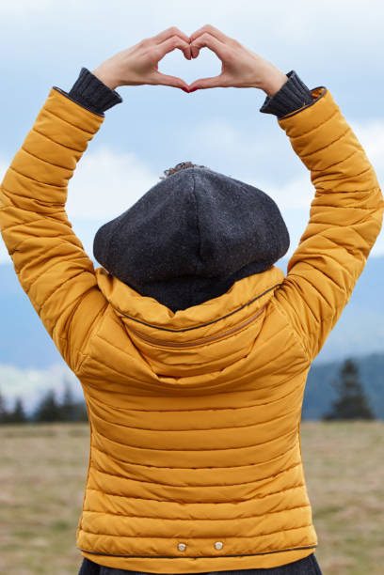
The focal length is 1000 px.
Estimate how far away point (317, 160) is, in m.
1.53
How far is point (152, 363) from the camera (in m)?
1.45
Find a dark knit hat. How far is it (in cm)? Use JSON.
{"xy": [193, 237], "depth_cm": 139.8}
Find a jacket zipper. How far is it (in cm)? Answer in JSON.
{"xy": [199, 340], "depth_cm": 140.5}
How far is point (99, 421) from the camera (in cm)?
153.9
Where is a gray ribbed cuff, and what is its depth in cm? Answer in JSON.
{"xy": [93, 93], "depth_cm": 151.5}
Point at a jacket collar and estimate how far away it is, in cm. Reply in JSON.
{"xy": [194, 315], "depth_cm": 139.1}
